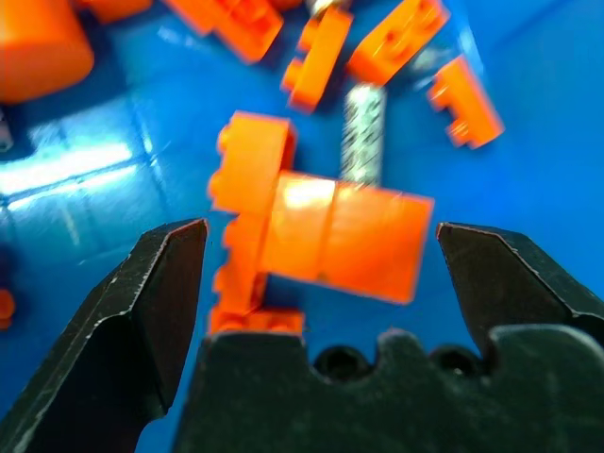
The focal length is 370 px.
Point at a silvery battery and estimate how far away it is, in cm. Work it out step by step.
Pixel: (365, 99)
Edges: (343, 132), (382, 135)
Apparent span = √((382 - 343)² + (135 - 132)²) = 39 px
True span ≈ 1.4 cm
Depth = focal length × true span / apparent span = 370 × 1.4 / 39 = 13.3 cm
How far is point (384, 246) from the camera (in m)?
0.108
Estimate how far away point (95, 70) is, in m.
0.129
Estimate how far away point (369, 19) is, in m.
0.141
